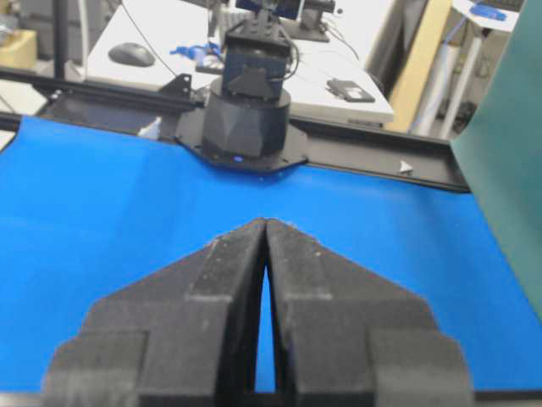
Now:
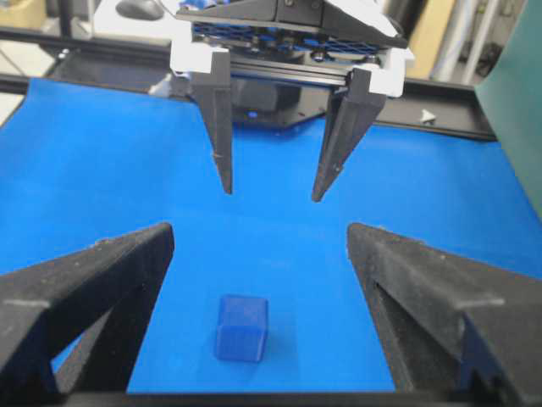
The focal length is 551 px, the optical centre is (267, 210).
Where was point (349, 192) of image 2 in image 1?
[329, 236]
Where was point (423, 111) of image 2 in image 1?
[402, 162]
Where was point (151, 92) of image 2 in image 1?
[140, 134]
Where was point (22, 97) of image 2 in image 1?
[13, 135]
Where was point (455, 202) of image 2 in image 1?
[430, 249]
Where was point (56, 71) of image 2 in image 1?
[47, 111]
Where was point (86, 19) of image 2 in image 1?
[80, 63]
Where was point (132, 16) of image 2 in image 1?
[124, 62]
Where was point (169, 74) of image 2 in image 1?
[159, 117]
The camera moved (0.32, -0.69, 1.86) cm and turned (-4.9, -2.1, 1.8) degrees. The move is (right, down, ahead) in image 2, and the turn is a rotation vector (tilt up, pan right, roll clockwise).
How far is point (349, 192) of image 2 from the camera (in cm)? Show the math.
Match in image 1: (329, 236)
Lens distortion: small
Corrected for the turn = (329, 236) rotated by (4.9, 2.1, -1.8) degrees = (350, 187)
Shift in y = 187 - 192 = -5 px, too small to triangulate
Depth by eye ≈ 65.9 cm
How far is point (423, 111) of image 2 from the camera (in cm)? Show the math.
Match in image 1: (402, 162)
Lens distortion: small
Corrected for the turn = (402, 162) rotated by (4.9, 2.1, -1.8) degrees = (423, 109)
Shift in y = 109 - 111 = -2 px, too small to triangulate
Depth by eye ≈ 84.1 cm
